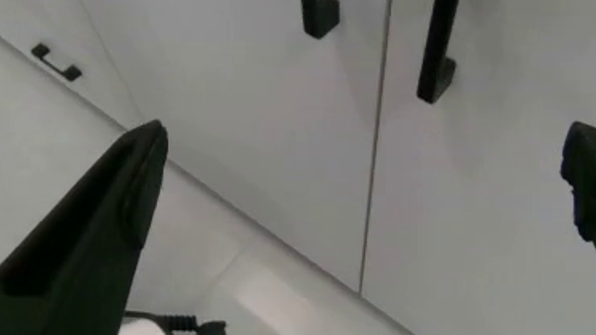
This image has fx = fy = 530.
Query: Please tell me the depth of the spot at pixel (125,76) as seen from the camera. (in inches)
Result: 28.0
Query: Range to the spot at pixel (523,31)? (in inches)
Result: 8.7
Query: Tell me which of the spot at pixel (48,100) and the spot at pixel (476,26) is more distant from the lens.
Result: spot at pixel (48,100)
Query: What's the camera depth reading for the spot at pixel (106,39)? (in inches)
Result: 25.7
Query: Camera distance of the spot at pixel (386,167)? (in inches)
Result: 15.6
Query: Along the viewing direction, how far away is the spot at pixel (580,303)? (in inches)
Result: 13.6
